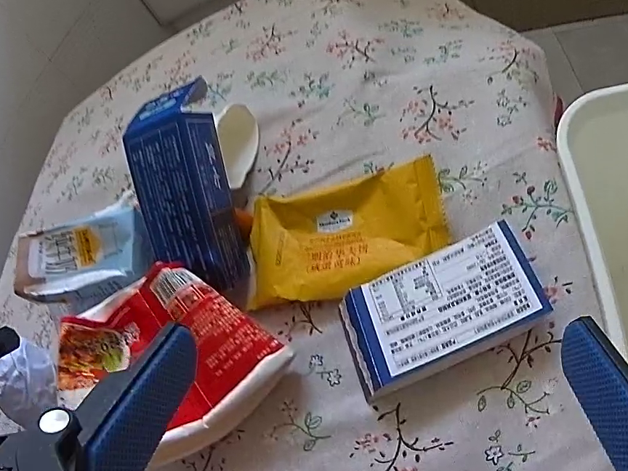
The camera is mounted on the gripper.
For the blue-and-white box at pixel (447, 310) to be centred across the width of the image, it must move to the left.
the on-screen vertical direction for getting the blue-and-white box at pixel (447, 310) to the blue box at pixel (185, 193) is up
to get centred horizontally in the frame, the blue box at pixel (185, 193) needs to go right.
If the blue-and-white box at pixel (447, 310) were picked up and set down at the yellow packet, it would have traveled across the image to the left.
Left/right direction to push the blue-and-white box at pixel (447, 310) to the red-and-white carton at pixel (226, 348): left.
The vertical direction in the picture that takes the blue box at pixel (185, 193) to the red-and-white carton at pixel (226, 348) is down.
